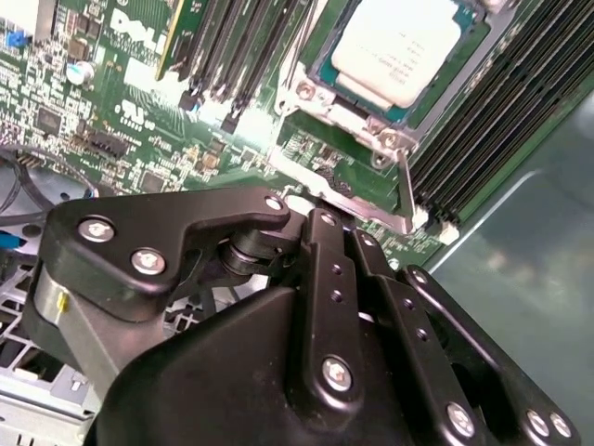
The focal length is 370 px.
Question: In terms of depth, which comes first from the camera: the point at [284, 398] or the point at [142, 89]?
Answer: the point at [284, 398]

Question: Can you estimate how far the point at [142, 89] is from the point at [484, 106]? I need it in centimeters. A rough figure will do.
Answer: about 16 centimetres

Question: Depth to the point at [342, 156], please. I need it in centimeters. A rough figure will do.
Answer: about 19 centimetres

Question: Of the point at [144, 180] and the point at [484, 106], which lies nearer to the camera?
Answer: the point at [484, 106]

